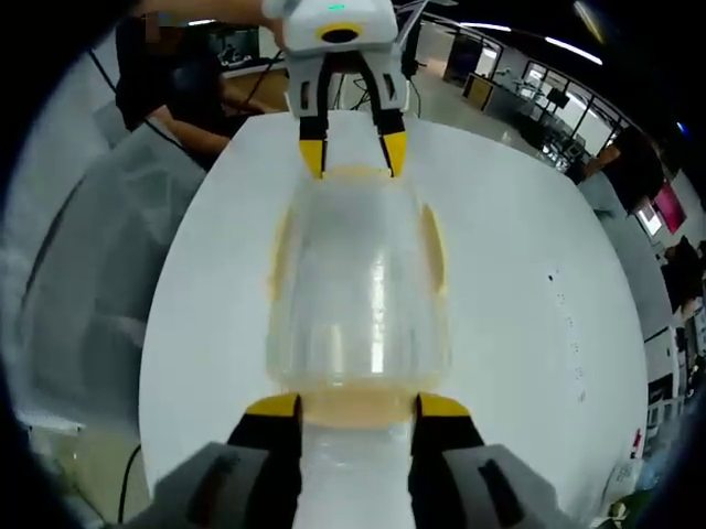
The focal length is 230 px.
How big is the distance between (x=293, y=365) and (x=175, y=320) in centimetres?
15.3

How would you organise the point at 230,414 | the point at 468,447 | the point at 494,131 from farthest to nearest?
the point at 494,131
the point at 230,414
the point at 468,447

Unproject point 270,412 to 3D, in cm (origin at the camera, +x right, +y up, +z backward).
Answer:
(-3.5, -5.4, -8.1)

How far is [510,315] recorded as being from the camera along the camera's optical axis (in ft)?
0.814

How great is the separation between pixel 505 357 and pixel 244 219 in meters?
0.374

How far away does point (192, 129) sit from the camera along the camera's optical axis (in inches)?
18.34

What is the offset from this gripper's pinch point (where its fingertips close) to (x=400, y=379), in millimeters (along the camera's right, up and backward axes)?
(27, -26, -49)

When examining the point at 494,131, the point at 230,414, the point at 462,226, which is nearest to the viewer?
the point at 230,414

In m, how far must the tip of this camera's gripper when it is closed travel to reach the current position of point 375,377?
0.053

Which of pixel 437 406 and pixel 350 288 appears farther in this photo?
pixel 350 288

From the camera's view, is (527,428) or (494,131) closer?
(527,428)

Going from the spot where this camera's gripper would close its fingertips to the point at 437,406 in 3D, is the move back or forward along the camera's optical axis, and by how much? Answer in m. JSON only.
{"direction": "back", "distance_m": 0.039}

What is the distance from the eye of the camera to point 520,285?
0.272m

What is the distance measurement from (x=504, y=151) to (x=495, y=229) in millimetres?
420

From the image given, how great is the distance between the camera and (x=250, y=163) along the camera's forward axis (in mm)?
341

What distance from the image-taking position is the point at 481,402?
196 mm

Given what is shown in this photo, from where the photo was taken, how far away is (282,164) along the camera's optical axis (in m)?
0.341

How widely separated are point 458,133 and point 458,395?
62.8 centimetres

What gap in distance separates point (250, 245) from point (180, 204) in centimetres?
19.2

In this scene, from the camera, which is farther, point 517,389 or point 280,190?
point 280,190

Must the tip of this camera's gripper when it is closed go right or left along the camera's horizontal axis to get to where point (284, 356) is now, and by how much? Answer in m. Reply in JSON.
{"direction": "left", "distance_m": 0.078}

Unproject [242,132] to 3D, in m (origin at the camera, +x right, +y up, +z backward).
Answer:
(-0.258, 0.343, -0.406)

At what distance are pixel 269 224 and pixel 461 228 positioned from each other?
26.7 centimetres

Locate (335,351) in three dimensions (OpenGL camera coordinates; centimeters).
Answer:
(-1.5, -5.7, -18.5)

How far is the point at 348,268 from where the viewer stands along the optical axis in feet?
0.715

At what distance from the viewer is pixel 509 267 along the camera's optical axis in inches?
11.22

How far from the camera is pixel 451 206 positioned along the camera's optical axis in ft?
1.076
